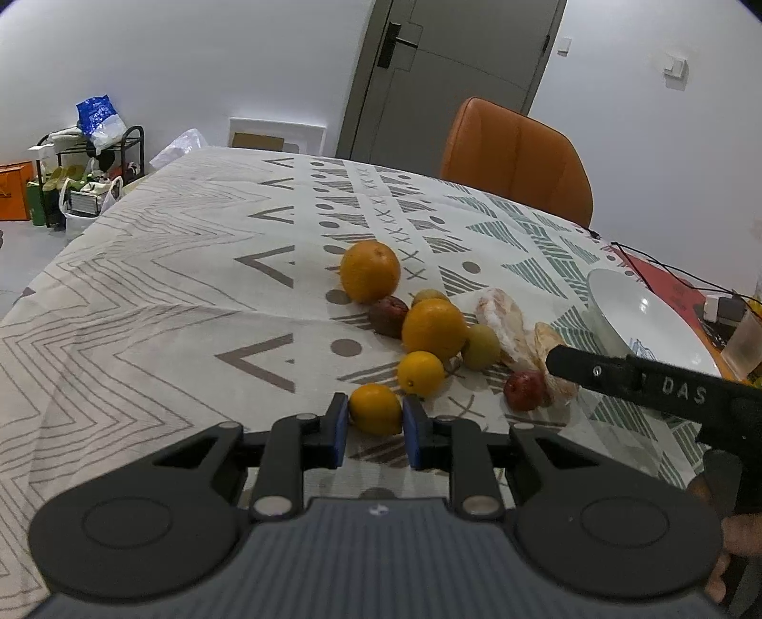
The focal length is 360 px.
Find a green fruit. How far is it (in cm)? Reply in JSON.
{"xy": [480, 351], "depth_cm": 20.6}
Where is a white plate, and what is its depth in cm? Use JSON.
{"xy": [628, 316], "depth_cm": 31.9}
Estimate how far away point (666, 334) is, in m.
0.31
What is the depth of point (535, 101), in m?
1.40
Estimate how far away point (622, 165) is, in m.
0.94
